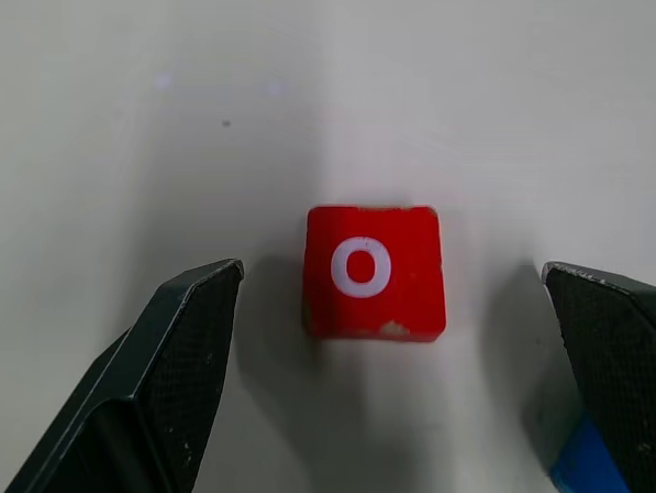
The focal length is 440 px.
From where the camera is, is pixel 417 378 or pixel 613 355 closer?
pixel 613 355

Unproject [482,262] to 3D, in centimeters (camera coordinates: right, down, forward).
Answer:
(4.2, 0.4, 11.8)

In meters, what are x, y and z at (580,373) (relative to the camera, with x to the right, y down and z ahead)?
(0.050, 0.025, 0.087)

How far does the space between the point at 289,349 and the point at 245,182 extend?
0.054m

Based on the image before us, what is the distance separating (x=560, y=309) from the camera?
0.310ft

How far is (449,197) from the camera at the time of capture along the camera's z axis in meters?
0.126

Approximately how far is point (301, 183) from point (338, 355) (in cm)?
5.3

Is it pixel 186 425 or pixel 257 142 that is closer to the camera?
pixel 186 425

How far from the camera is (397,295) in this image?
0.099 metres

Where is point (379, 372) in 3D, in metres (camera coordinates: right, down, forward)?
(0.013, 0.032, 0.111)

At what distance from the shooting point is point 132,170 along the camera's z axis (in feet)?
0.448

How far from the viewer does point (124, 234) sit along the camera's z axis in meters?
0.128

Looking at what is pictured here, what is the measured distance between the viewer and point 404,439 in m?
0.107

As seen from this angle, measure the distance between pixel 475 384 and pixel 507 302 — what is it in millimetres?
23

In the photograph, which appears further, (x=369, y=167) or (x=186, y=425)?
(x=369, y=167)

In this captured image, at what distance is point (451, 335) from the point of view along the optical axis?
11.4 centimetres

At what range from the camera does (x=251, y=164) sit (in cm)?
13.7

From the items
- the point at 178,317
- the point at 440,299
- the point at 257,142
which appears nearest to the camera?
the point at 178,317

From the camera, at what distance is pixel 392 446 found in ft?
0.347

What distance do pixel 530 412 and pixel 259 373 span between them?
0.067 meters

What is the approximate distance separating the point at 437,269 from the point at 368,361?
0.030 m

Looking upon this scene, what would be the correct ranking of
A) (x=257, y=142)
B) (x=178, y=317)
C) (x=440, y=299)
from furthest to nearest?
1. (x=257, y=142)
2. (x=440, y=299)
3. (x=178, y=317)

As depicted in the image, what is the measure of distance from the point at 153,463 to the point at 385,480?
0.062 m
